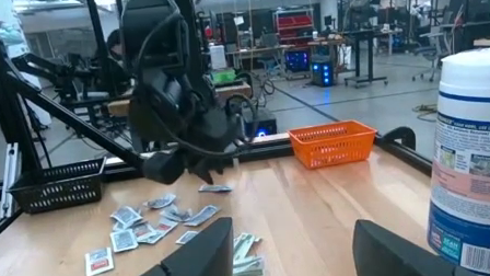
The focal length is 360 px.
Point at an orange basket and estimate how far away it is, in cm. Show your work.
Pixel: (333, 144)
Edge pixels: (293, 150), (374, 137)
Span in the image = sqrt((374 - 293)^2 + (150 - 137)^2) = 82 px
Real span ≈ 16.0 cm
Distance = focal length * real span / span in the image = 360 * 16.0 / 82 = 70.2 cm
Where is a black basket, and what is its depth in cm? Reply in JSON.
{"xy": [66, 187], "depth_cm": 62.8}
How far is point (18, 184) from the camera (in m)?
0.642
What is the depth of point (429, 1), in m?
4.446
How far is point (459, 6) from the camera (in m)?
3.253
